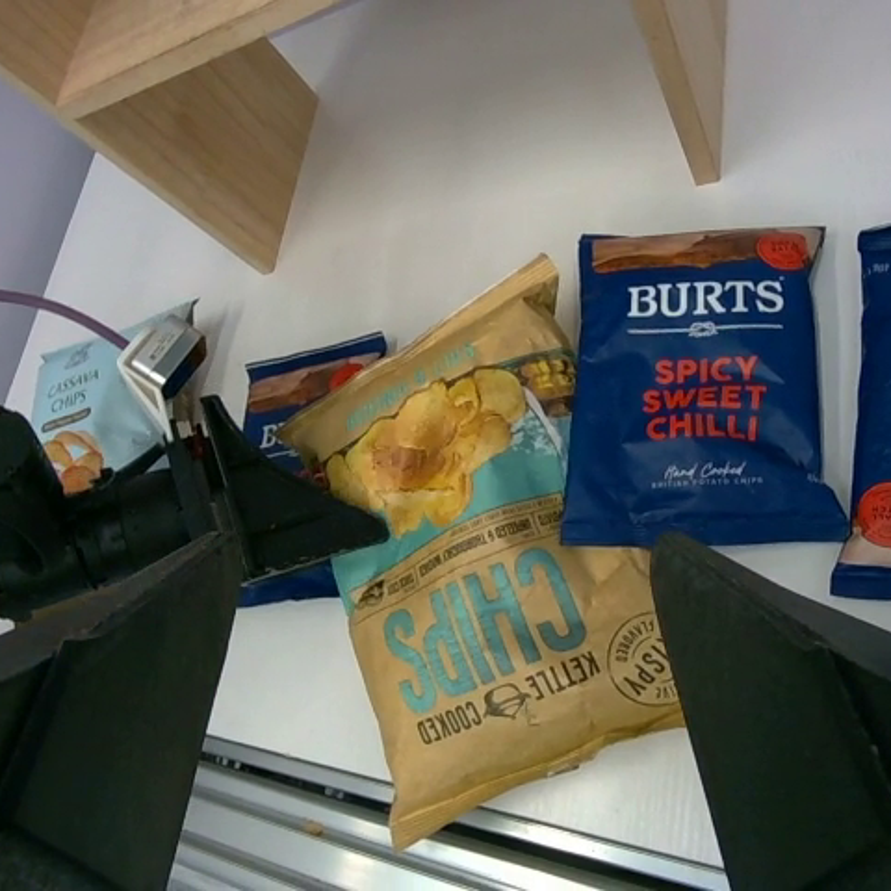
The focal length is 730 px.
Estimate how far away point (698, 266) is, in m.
0.401
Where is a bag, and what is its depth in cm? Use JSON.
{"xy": [511, 654], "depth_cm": 36.3}
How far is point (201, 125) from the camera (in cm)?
58.4
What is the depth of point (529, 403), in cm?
40.4
